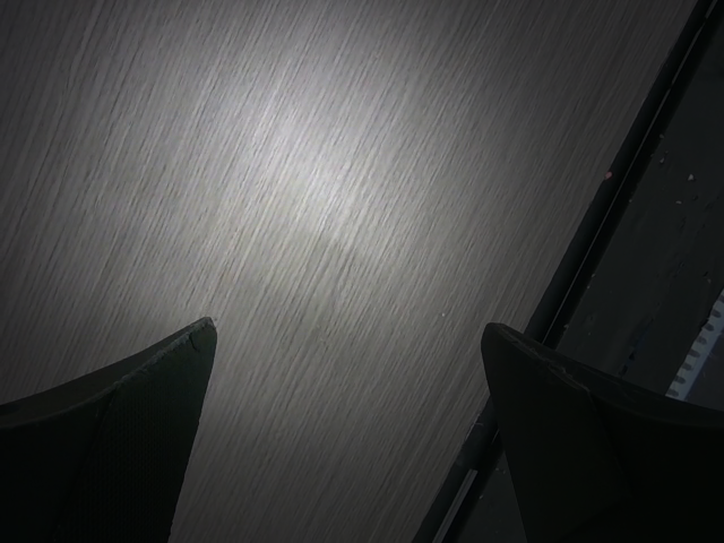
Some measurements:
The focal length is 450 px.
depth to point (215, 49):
21.1 centimetres
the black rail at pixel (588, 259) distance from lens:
29.0 centimetres
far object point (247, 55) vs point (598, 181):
Point (598, 181)
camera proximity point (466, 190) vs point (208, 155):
Point (208, 155)
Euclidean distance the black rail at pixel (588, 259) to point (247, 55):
23.8 centimetres
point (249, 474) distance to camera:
25.6 centimetres
